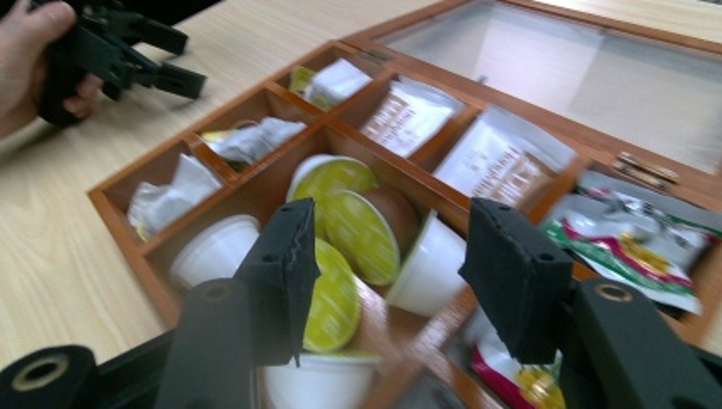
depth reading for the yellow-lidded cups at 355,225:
188 millimeters.
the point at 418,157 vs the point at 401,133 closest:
The point at 418,157.
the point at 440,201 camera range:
179 millimeters.
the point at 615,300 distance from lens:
63 millimeters.
